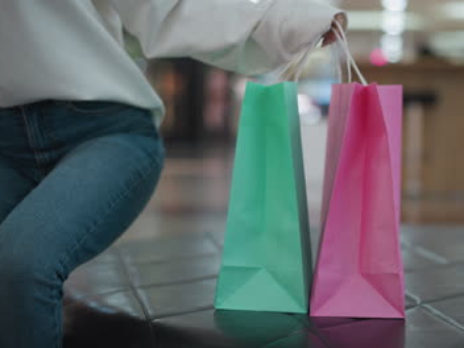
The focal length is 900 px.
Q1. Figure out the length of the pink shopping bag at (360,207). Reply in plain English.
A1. Looks like 32 cm.

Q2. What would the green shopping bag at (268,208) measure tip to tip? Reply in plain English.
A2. It's about 31 cm long.

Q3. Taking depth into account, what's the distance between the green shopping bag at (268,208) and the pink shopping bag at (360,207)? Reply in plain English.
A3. It comes to 13 cm.

